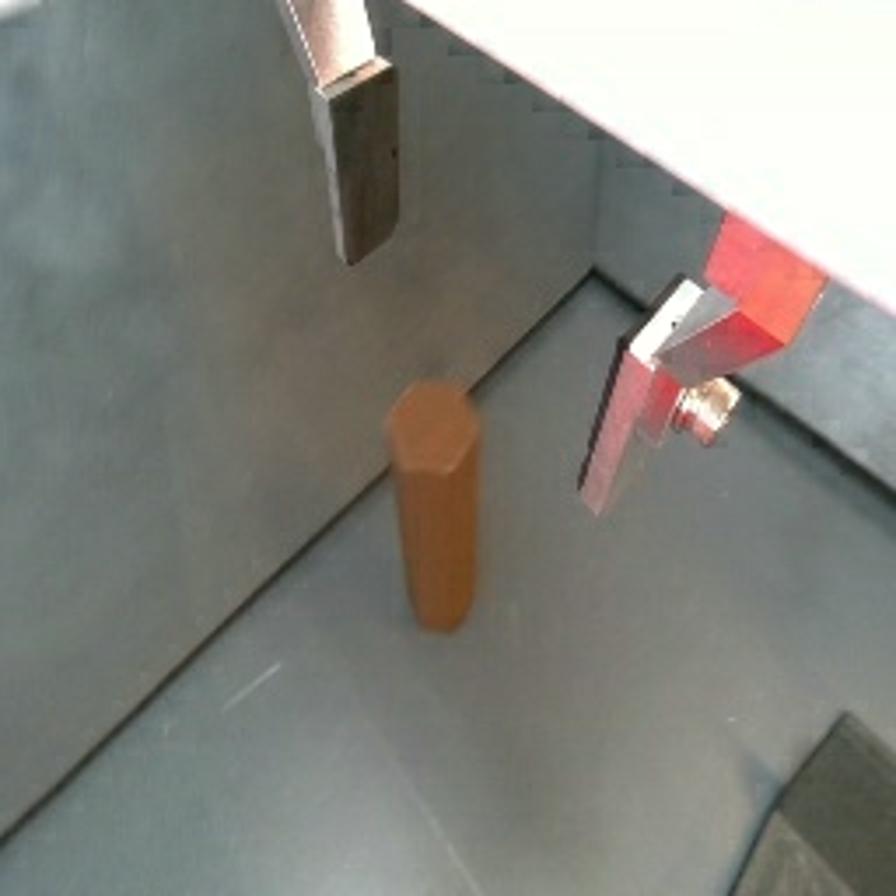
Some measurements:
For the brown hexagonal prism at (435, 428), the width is 3 centimeters.
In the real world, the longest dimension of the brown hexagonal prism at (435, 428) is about 9 centimeters.
